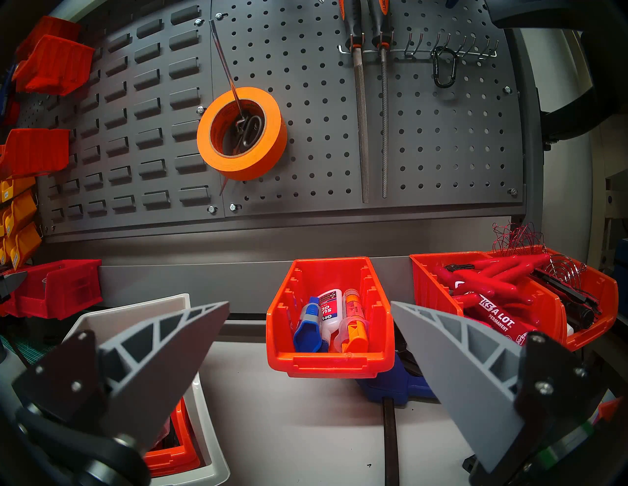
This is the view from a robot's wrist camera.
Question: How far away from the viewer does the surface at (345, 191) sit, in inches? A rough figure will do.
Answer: 13 in

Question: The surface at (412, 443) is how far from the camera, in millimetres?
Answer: 208 mm

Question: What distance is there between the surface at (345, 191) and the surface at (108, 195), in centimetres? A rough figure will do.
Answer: 42 cm

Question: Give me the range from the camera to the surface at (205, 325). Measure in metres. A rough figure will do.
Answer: 0.09 m

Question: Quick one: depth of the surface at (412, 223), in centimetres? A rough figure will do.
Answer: 45 cm

